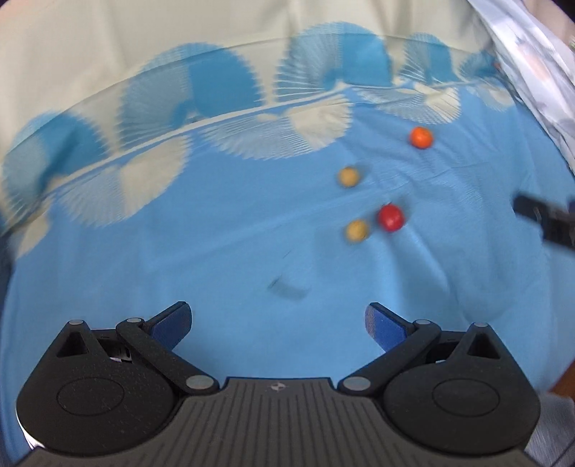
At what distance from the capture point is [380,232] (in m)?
0.290

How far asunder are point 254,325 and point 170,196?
220mm

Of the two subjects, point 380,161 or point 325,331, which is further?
point 380,161

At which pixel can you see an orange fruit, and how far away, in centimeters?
[421,137], 34.9 centimeters

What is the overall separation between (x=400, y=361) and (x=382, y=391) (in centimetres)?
1.4

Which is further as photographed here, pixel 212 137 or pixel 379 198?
pixel 212 137

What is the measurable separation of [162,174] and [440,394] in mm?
418

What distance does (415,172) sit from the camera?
0.333m

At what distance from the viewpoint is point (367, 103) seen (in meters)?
0.422

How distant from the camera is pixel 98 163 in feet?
1.262

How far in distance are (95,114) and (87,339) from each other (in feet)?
1.422

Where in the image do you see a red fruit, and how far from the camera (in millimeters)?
(391, 217), 283 millimeters

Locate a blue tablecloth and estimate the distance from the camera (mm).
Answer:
(180,251), 303 mm

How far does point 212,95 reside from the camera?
402 millimetres

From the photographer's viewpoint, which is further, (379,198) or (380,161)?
(380,161)

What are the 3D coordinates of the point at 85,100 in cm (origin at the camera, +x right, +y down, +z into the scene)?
(-32.1, -23.2, 30.7)

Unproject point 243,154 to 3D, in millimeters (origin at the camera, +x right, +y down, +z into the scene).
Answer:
(-54, -128, 382)

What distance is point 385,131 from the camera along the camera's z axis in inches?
15.20

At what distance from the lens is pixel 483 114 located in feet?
1.334

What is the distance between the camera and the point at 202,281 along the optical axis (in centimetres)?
27.9
